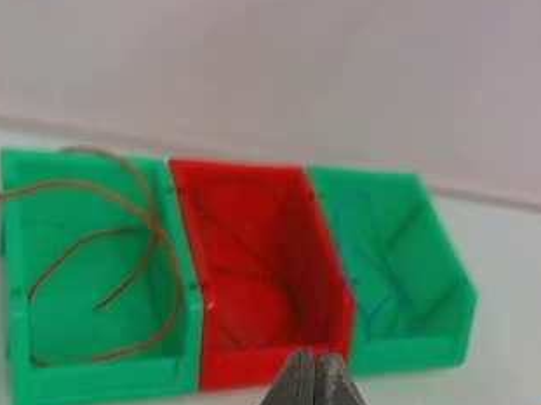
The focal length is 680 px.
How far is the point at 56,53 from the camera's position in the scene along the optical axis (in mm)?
613

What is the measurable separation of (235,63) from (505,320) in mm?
365

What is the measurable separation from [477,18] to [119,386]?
0.453 meters

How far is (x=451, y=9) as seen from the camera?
24.68 inches

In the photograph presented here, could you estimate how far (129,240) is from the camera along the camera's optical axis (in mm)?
576

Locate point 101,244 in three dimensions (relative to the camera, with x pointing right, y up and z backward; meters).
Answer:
(-0.137, -0.035, -0.565)

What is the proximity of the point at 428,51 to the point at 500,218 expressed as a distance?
237 mm

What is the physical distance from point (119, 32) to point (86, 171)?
144 millimetres

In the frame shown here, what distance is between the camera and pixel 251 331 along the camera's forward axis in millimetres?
553

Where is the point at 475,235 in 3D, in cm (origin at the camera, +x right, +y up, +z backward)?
(23.0, -3.7, -74.9)

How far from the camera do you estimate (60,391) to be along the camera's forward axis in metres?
0.437

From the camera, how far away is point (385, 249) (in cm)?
66.7

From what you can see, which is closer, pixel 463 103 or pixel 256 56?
pixel 256 56

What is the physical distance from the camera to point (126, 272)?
1.822 feet

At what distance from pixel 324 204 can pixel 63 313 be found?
24.3cm

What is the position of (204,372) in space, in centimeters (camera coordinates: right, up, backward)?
(-4.6, -12.1, -47.4)

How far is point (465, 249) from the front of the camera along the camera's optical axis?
0.726 meters

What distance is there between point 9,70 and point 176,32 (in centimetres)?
14.8

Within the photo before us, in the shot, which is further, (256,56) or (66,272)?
(256,56)

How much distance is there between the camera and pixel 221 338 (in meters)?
0.538

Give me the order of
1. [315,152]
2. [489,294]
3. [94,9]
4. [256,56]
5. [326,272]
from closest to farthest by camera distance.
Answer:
[326,272], [94,9], [256,56], [489,294], [315,152]

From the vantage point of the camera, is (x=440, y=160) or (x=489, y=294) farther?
(x=440, y=160)

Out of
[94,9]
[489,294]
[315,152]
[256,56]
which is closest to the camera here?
[94,9]
